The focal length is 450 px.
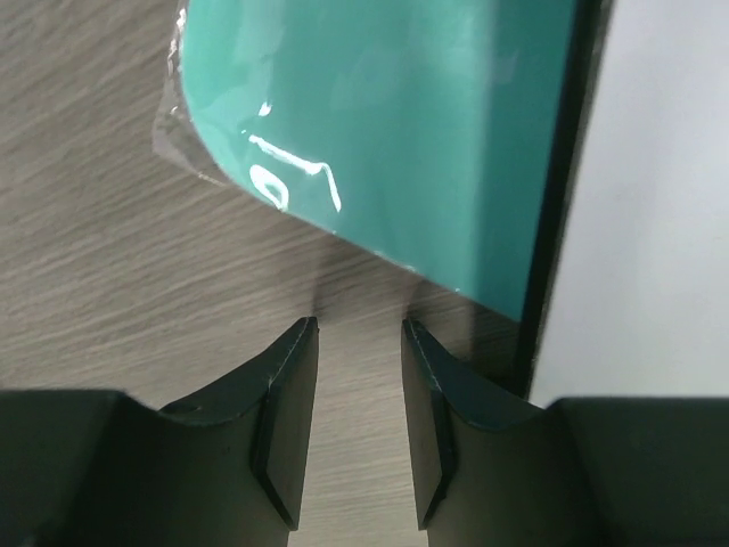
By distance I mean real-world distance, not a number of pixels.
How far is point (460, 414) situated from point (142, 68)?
12.2cm

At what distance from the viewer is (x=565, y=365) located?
0.151 metres

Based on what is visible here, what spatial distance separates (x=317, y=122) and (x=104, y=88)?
0.063 m

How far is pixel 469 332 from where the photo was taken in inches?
5.93

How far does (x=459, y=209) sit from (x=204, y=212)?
0.080 meters

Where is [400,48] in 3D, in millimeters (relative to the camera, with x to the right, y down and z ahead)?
(9, -56, 111)

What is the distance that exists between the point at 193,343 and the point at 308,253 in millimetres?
64

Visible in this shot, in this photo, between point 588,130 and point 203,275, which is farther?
point 203,275

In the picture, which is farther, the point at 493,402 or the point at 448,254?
the point at 448,254

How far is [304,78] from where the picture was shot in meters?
0.118

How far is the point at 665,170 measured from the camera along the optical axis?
0.115m

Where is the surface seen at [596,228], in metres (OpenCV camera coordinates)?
(0.065, -0.013, 0.126)

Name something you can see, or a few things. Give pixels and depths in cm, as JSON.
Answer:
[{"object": "teal packet", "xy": [398, 127], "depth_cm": 12.1}]

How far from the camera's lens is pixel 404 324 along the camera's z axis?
0.455 ft

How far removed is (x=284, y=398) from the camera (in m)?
0.087

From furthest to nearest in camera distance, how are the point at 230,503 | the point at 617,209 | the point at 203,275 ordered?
the point at 203,275 > the point at 617,209 > the point at 230,503

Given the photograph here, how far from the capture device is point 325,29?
11.2 centimetres

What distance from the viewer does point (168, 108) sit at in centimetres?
12.8
